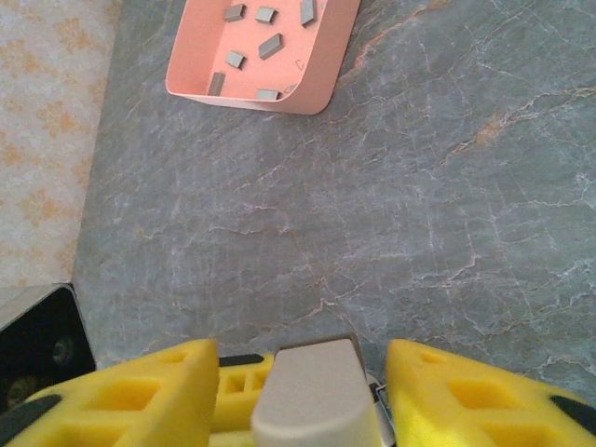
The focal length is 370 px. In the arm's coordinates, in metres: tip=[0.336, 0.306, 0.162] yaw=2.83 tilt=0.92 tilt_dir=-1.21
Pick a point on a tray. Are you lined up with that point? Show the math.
Tray: pixel (317, 74)
Where the gripper would land if it went straight down: (464, 326)
Offset right in the picture ~ -0.073 m
Offset up in the picture ~ 0.169 m
Picture right, in the arm's axes = (cos(yaw), sin(yaw)) = (cos(2.83), sin(2.83)) = (-0.952, 0.307)
Picture up, in the arm's axes = (-sin(yaw), cos(yaw)) = (-0.307, -0.952)
Move = offset right * picture right + offset up * picture up = -0.073 * (-0.952, 0.307) + 0.169 * (-0.307, -0.952) = (0.018, -0.183) m
Goal = tip + move = (0.336, 0.306) + (0.018, -0.183) = (0.354, 0.123) m
Distance to move = sqrt(0.018**2 + (-0.183)**2) = 0.184 m
Lined up (within 0.02 m)? 0.184 >= 0.02, so no
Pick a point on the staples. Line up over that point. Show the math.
Staples: pixel (270, 45)
Where the gripper would land if it went straight down: (464, 326)
Offset right in the picture ~ -0.136 m
Offset up in the picture ~ 0.234 m
Picture right, in the arm's axes = (cos(yaw), sin(yaw)) = (cos(2.83), sin(2.83)) = (-0.952, 0.307)
Picture up, in the arm's axes = (-sin(yaw), cos(yaw)) = (-0.307, -0.952)
Move = offset right * picture right + offset up * picture up = -0.136 * (-0.952, 0.307) + 0.234 * (-0.307, -0.952) = (0.058, -0.265) m
Goal = tip + move = (0.336, 0.306) + (0.058, -0.265) = (0.394, 0.041) m
Distance to move = sqrt(0.058**2 + (-0.265)**2) = 0.271 m
Lined up before the move (within 0.02 m)? 0.271 >= 0.02, so no
